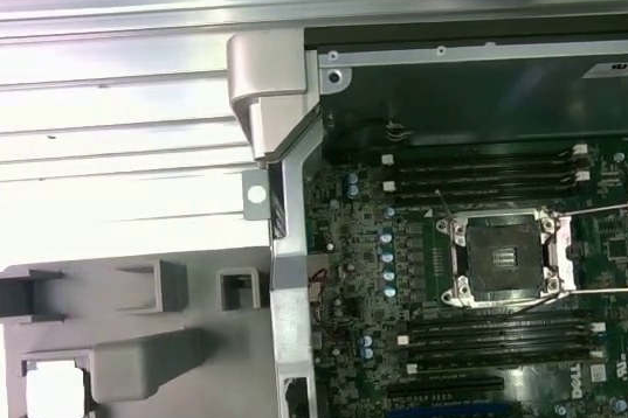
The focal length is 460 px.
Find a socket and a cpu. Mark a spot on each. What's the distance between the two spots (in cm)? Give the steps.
Socket: at (505, 257), depth ≈ 35.8 cm
Cpu: at (56, 395), depth ≈ 34.6 cm
Offset in the image plane ≈ 35.9 cm
Depth offset = 35.8 − 34.6 = 1.2 cm
Straight-line distance = √(offset in the image plane² + depth offset²) = √(35.9² + 1.2²) = 35.9 cm
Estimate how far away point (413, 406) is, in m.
0.355
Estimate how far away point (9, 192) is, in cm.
37.2
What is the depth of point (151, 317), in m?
0.364
